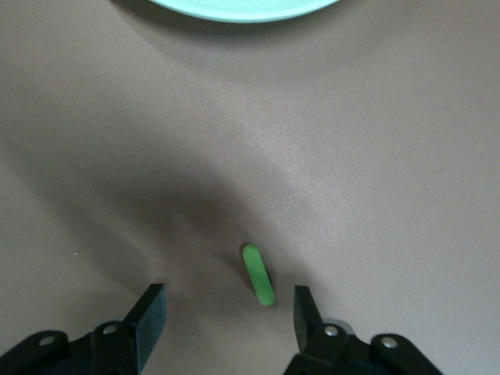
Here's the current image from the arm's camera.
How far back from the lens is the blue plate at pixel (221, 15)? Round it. 0.13 m from the camera.
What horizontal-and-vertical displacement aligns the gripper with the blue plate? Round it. The offset is 0.00 m to the left and 0.14 m up.
